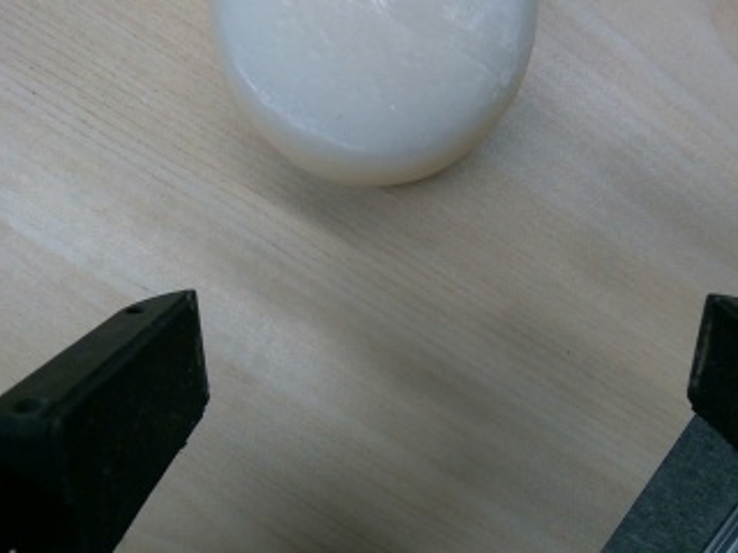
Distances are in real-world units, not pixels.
The vector from the spot at <575, 383> to the spot at <47, 376> has a length of 120 millimeters.
Of the spot at <570, 33> and the spot at <47, 376>, the camera is closer to the spot at <47, 376>.
The spot at <201, 114> sits 134 millimeters from the camera.
Looking through the camera, the spot at <575, 383> is about 134 millimeters away.
Along the camera's viewing axis, the spot at <630, 494> is 136 millimeters out.
The range from the camera to the spot at <536, 97> is 128 millimeters.
The distance from the spot at <536, 97> to the spot at <630, 494> is 113 millimeters.
From where the picture was taken, the spot at <51, 300> is about 142 millimeters away.
